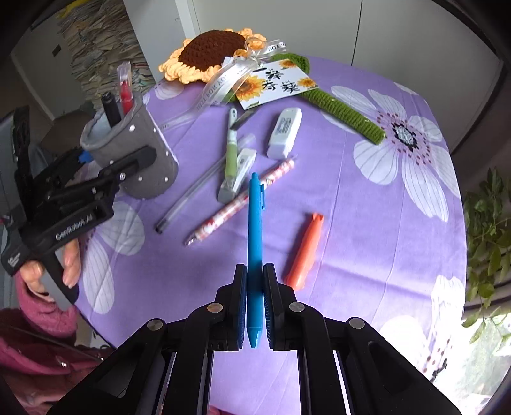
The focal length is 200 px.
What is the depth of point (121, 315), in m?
0.149
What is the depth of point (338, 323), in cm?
7.1
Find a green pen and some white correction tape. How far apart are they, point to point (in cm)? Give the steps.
Green pen: at (231, 153), depth ≈ 18.8 cm
White correction tape: at (284, 132), depth ≈ 19.5 cm
Difference in the image plane ≈ 6.2 cm
Depth difference = 19.5 - 18.8 = 0.7 cm
Straight-line distance = √(difference in the image plane² + depth difference²) = √(6.2² + 0.7²) = 6.2 cm
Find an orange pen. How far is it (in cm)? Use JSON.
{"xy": [307, 252], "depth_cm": 15.1}
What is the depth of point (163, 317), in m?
0.148
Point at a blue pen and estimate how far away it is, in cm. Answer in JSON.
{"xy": [255, 223], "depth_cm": 14.1}
